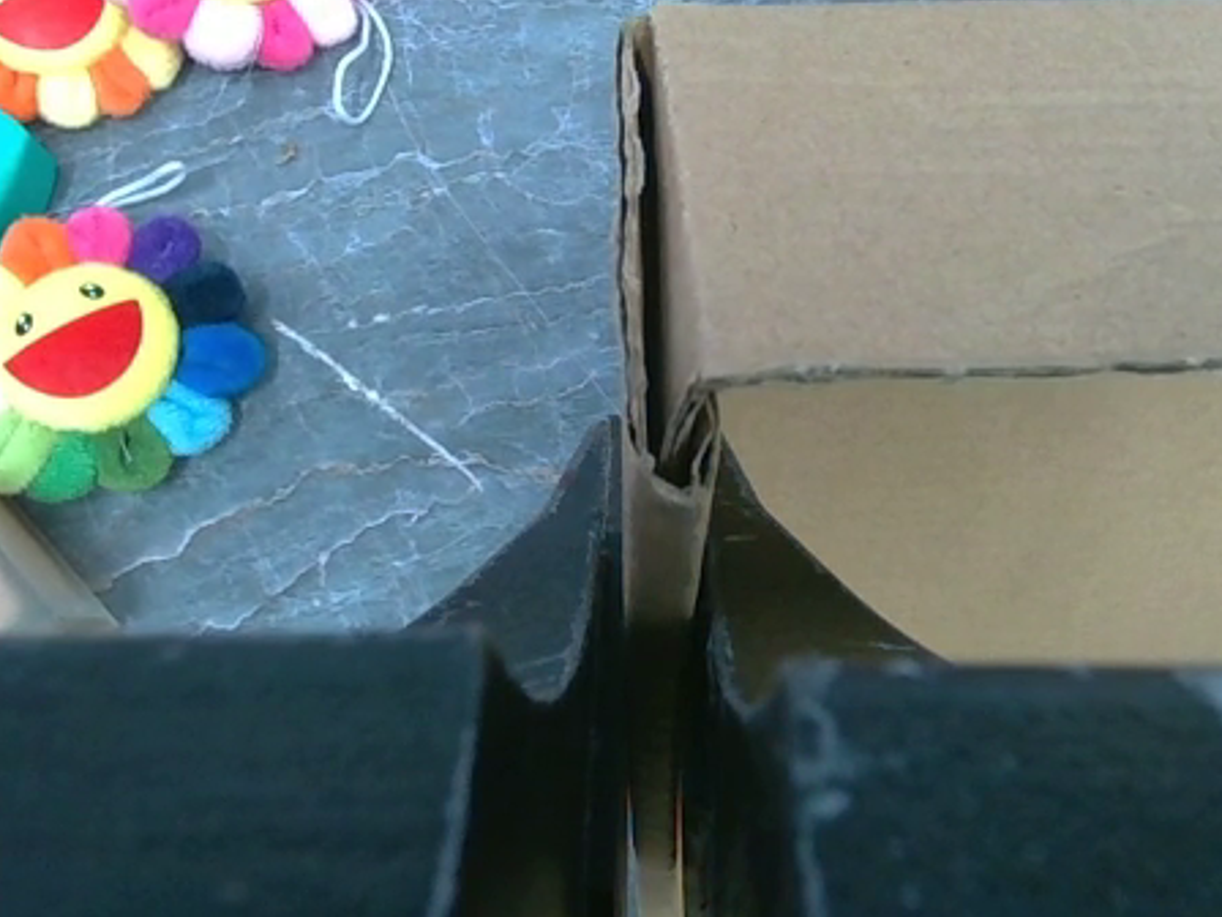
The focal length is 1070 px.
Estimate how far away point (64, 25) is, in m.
0.271
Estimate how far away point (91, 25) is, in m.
0.272
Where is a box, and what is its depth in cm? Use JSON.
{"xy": [1103, 323], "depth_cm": 10.1}
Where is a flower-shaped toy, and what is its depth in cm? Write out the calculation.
Pixel: (91, 350)
Edge pixels: (71, 220), (117, 489)
Size in the image = sqrt((117 - 71)^2 + (489 - 220)^2) = 273 px
True size: about 6.5 cm
Distance from the camera = focal length * true size / size in the image = 1070 * 6.5 / 273 = 25.5 cm
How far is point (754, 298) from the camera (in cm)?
10.0
